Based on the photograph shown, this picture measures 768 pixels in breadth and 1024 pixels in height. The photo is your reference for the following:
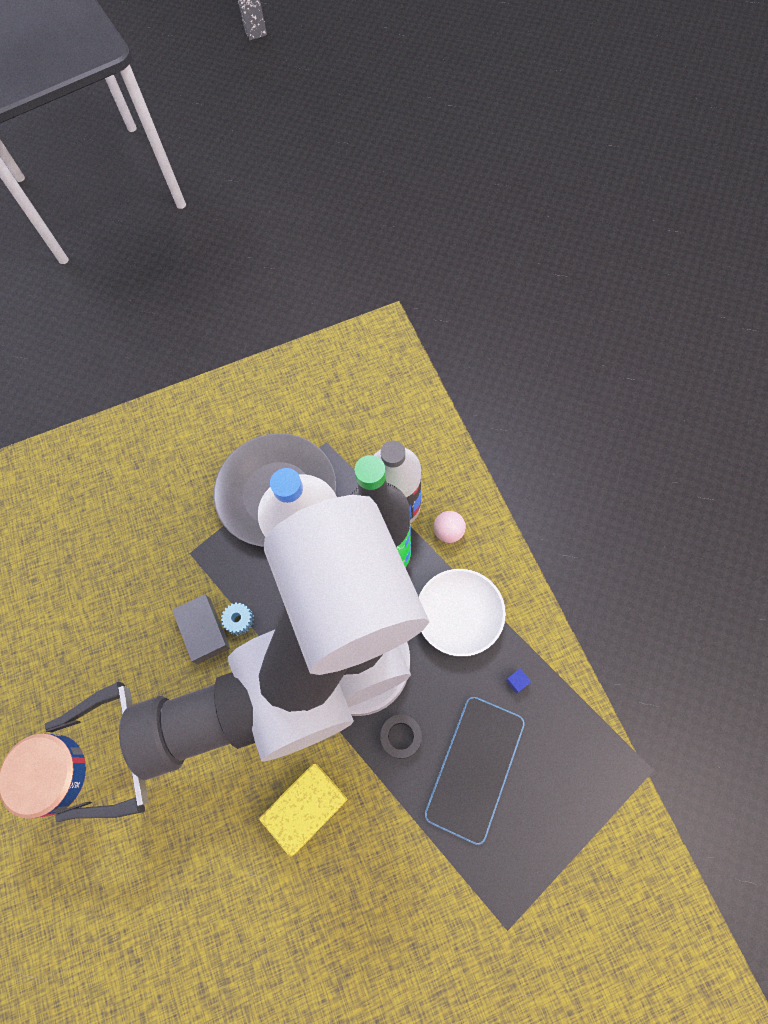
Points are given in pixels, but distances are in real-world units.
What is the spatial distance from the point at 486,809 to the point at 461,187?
1.788 metres

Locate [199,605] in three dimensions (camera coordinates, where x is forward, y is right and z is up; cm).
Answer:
(91.5, -24.7, -12.5)

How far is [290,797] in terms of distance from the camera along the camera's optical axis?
0.814m

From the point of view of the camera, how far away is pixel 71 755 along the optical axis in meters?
0.737

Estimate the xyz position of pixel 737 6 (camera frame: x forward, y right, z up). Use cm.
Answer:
(225.4, 116.6, 166.8)

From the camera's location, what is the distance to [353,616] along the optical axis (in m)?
0.508

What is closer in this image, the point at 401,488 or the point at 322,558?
the point at 322,558

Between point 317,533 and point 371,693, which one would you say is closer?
point 317,533

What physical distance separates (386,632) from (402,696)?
1.276ft

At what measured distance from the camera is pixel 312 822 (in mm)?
803

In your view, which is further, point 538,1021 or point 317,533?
point 538,1021

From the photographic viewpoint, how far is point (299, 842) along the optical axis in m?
0.796

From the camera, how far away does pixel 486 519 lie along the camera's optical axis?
3.176 ft

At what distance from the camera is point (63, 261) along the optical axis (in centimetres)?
197.9

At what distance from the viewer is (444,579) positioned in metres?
0.917

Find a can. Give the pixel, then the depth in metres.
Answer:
(42, 775), 0.728 metres

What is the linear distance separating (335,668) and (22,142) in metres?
2.352

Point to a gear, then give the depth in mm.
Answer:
[231,617], 915 mm

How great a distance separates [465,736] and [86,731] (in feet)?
1.606
